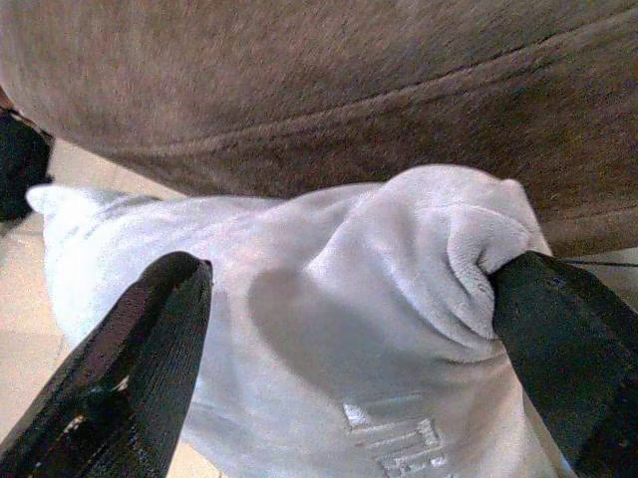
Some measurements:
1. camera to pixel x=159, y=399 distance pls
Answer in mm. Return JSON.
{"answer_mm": 71}
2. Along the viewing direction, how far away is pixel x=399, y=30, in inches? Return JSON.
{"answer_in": 4.6}
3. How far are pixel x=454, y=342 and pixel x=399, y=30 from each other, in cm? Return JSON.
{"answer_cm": 8.8}
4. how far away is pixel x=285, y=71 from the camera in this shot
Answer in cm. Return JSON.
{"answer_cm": 14.0}
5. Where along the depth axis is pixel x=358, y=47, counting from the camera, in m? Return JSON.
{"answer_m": 0.124}
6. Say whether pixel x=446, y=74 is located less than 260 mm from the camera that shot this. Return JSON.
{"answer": true}
